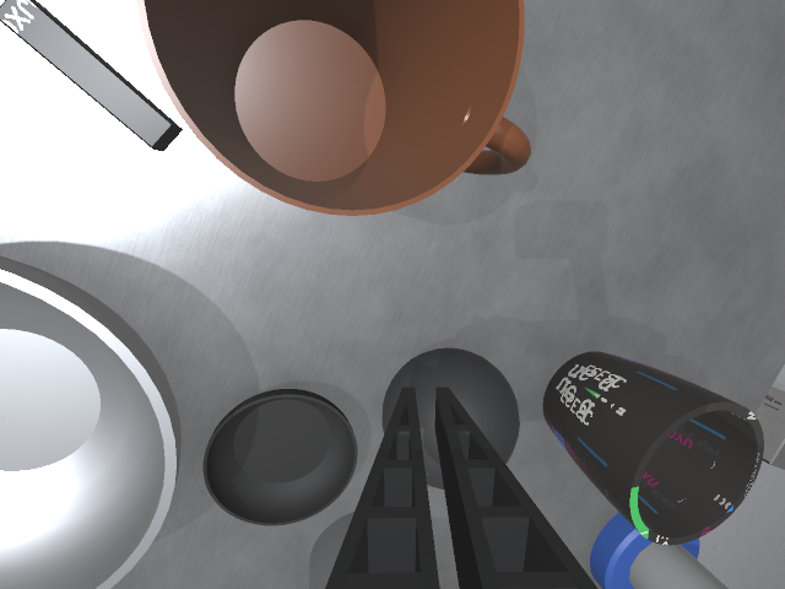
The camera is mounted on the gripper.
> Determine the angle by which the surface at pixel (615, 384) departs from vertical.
Approximately 5 degrees
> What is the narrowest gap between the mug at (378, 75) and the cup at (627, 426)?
Approximately 5.7 in
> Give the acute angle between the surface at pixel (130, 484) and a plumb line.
Approximately 45 degrees
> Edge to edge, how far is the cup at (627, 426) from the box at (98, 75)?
Approximately 10.0 in
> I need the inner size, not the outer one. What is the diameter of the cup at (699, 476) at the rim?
Approximately 3.0 in
